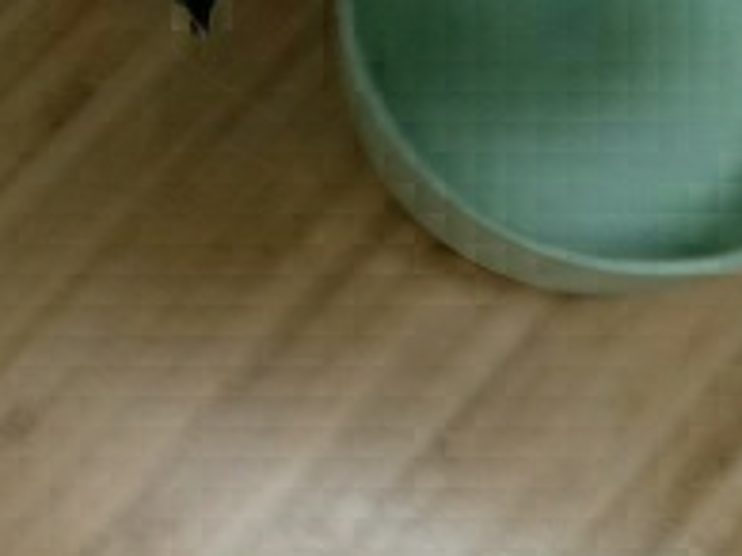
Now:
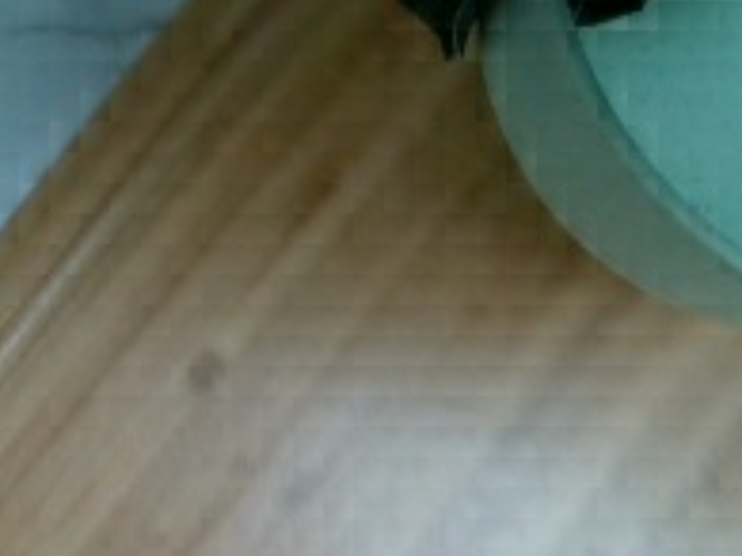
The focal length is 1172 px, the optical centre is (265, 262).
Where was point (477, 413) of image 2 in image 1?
[211, 355]
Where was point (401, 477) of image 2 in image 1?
[123, 418]
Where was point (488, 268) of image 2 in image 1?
[240, 204]
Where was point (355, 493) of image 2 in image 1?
[73, 430]
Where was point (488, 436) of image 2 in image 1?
[220, 381]
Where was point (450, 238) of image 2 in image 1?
[204, 168]
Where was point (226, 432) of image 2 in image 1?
out of view
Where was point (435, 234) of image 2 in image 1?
[188, 163]
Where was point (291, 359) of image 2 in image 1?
[20, 283]
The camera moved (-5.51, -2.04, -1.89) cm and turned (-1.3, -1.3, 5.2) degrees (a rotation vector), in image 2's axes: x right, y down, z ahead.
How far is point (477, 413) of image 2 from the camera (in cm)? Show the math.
Match in image 1: (211, 355)
Lens distortion: small
Corrected for the turn = (211, 355) rotated by (1.3, 1.3, -5.2) degrees = (245, 332)
Parallax in x = 245 − 477 = -232 px
Pixels from centre = 245 − 265 = -20 px
Depth = (focal length × move right − pixels from centre × move ahead) / parallax = (1172 × (-5.51) − (-20) × (-1.89)) / (-232) = (-6457.72 − 37.8) / (-232) = -6495.52 / (-232) = 28.0 cm
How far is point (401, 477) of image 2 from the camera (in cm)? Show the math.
Match in image 1: (123, 418)
Lens distortion: small
Corrected for the turn = (123, 418) rotated by (1.3, 1.3, -5.2) degrees = (164, 402)
Parallax in x = 164 − 401 = -237 px
Pixels from centre = 164 − 265 = -101 px
Depth = (focal length × move right − pixels from centre × move ahead) / parallax = (1172 × (-5.51) − (-101) × (-1.89)) / (-237) = (-6457.72 − 190.89) / (-237) = -6648.61 / (-237) = 28.1 cm
